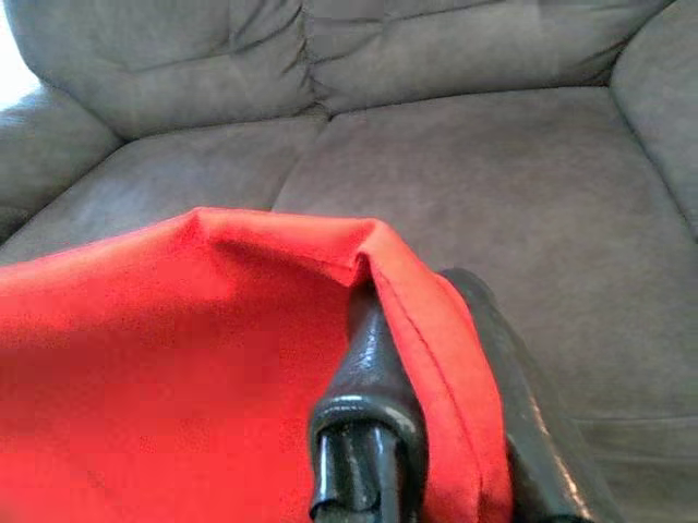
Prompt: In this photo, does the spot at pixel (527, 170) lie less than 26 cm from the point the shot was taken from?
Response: No.

